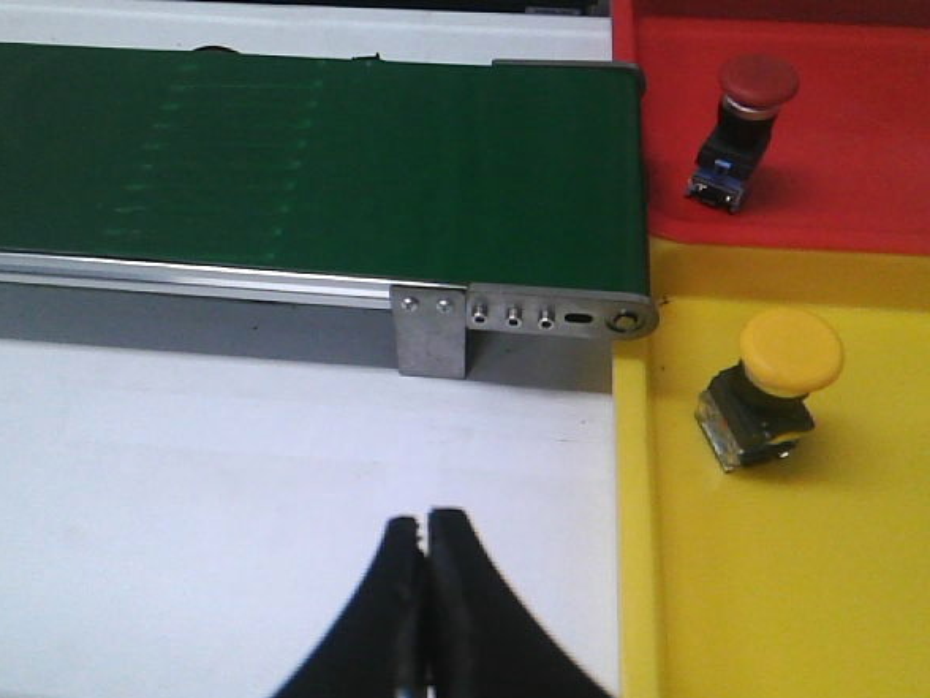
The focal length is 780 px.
Would it be wrong to say the gripper is to the left of the yellow button at (791, 349) in the wrist camera image?
Answer: no
From the camera's perspective, should a hand pushing the yellow button at (791, 349) sideways away from the gripper start on its left or right side?
Answer: left
Is the red button at (759, 79) more or less of a hazard to an arm working on the left side of the view than to one on the right?
Answer: less
If this photo were rotated 360 degrees, which side would the red tray at (843, 174) be on, left or right?
Answer: right
If x were measured leftward from the right edge, which of the yellow tray at (777, 578) and the image centre would have the higher x, the centre or the object?
Answer: the centre
Say the red button at (759, 79) is blown leftward. Does it drift toward the middle or the edge of the image?
Answer: the middle
